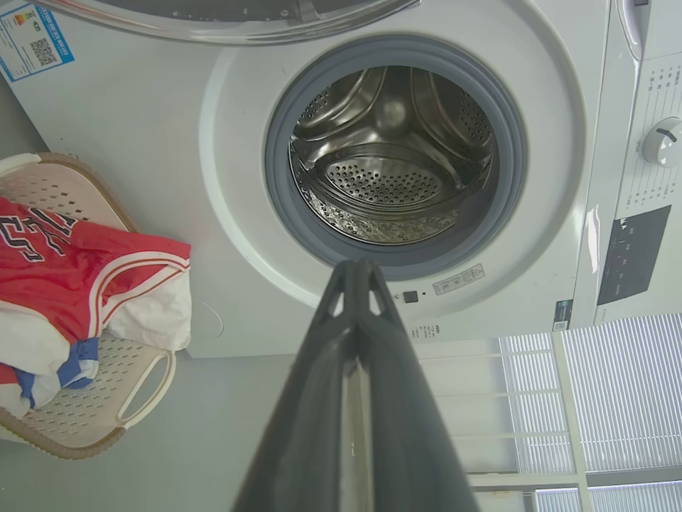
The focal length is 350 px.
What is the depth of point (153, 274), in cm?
47.0
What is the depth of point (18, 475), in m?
0.403
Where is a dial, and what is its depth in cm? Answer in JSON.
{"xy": [666, 141], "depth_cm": 39.7}
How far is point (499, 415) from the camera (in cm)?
191.1
